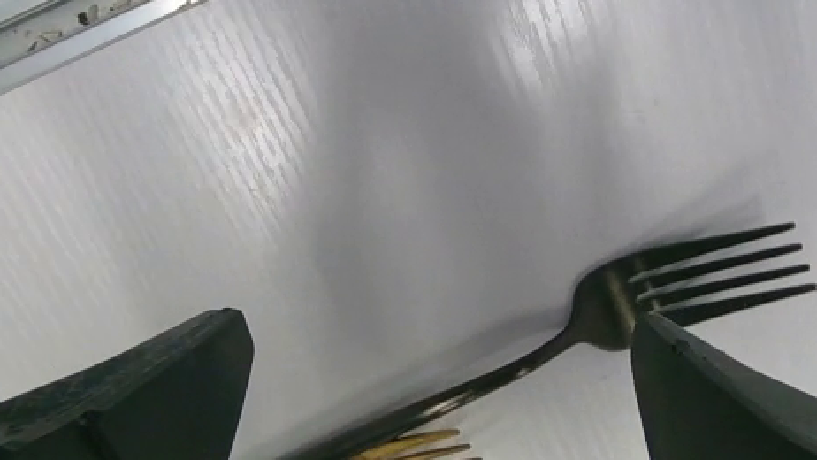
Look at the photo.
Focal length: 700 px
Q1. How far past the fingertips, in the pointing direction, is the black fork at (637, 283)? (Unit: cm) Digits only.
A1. 3.3

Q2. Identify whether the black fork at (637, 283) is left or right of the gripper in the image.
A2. right

